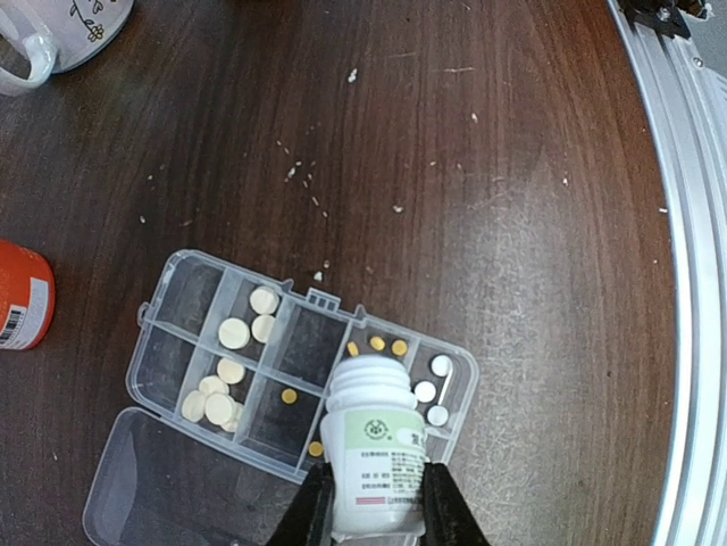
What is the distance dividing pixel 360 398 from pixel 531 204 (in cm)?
12.4

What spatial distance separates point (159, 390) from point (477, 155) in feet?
0.57

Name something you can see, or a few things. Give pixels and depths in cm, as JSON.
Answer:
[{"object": "small white bottle", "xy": [375, 432], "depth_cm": 8.6}]

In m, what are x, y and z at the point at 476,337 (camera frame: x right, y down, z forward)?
(0.042, 0.022, 0.154)

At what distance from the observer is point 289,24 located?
0.589 ft

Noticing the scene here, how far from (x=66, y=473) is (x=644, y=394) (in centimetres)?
29.1

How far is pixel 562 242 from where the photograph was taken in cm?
16.3

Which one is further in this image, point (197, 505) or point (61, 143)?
point (61, 143)

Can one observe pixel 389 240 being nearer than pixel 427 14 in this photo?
Yes

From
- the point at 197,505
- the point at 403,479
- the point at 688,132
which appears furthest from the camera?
the point at 688,132

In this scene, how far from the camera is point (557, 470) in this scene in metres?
0.14

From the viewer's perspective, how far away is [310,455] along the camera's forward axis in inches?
5.36

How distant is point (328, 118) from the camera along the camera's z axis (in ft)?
0.55

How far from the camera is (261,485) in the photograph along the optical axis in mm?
137

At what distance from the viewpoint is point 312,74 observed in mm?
173

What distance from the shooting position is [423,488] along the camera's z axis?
0.264 feet

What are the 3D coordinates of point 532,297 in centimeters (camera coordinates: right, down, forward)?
(6.9, 0.5, 15.8)

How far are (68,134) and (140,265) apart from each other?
0.11 meters
